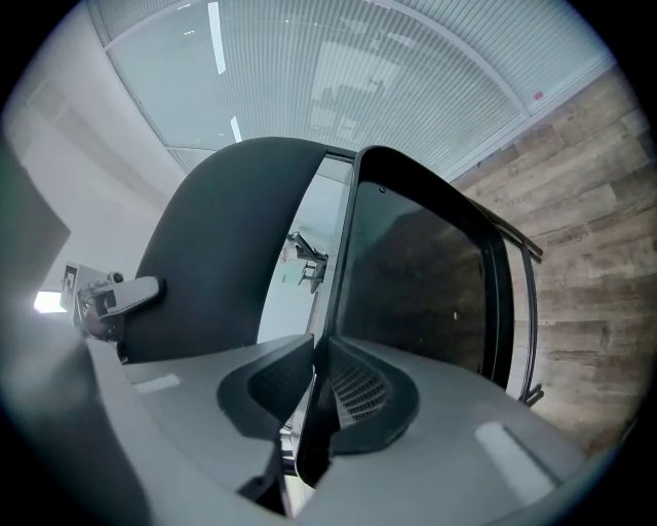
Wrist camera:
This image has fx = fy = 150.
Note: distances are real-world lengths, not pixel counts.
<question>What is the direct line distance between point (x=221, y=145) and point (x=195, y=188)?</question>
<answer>It comes to 135.1 centimeters.</answer>
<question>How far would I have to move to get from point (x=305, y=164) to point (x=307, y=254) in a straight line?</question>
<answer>Around 219.3 centimeters.</answer>
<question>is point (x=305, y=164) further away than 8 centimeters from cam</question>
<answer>Yes</answer>
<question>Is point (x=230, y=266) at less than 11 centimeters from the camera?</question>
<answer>No</answer>
